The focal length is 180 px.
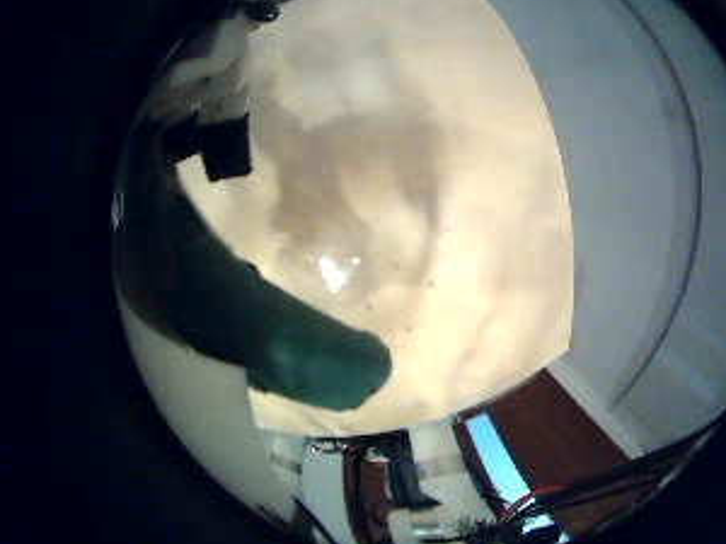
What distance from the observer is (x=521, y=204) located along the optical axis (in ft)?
0.432

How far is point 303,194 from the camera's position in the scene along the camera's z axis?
171mm

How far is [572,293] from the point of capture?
0.523 feet

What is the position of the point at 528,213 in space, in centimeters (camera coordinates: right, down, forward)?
(17.7, -5.9, 13.4)

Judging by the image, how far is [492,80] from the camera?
8.6 cm

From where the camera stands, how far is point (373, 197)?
16.0 centimetres

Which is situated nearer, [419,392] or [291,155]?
[291,155]

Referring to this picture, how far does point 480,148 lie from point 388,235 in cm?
12.7

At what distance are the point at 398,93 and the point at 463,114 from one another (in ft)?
0.223

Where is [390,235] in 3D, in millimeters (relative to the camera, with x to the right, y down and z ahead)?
(25, -34, 171)

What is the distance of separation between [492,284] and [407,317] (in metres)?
0.106

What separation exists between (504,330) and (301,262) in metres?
0.266

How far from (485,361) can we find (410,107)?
34.0 cm

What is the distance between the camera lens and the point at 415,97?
117 millimetres

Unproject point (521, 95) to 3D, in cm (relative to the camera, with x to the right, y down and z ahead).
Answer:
(15.2, -19.3, 8.2)

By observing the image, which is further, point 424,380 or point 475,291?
point 424,380

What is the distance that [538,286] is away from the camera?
16.4 centimetres

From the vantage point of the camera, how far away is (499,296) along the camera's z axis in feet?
0.581

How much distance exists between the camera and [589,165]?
0.099 meters

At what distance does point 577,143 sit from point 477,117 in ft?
0.740
